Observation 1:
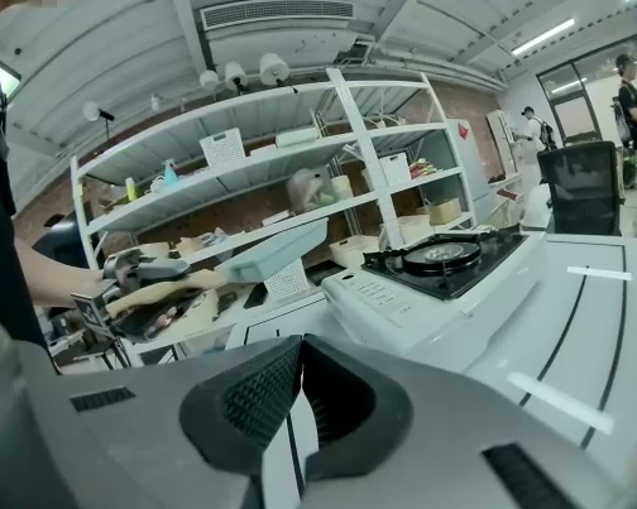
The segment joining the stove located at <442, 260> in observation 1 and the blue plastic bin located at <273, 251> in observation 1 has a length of 245 millimeters.
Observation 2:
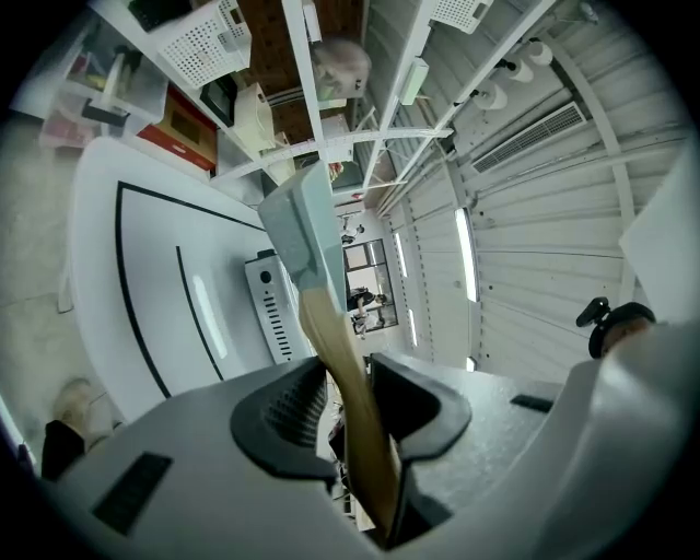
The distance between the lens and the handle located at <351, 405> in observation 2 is 81 millimeters.
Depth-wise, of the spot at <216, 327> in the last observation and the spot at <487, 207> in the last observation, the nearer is the spot at <216, 327> in the last observation.
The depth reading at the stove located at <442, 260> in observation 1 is 259 millimeters.
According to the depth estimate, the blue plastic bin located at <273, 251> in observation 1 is 249 millimeters from the camera.
